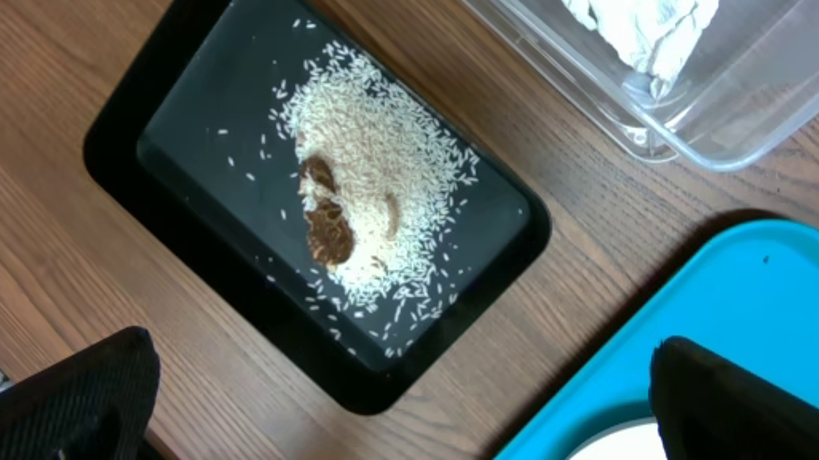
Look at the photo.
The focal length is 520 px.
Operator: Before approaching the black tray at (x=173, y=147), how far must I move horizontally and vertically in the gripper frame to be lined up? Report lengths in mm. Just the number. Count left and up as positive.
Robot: [170, -75]
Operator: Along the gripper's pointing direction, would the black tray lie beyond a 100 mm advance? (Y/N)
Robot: Y
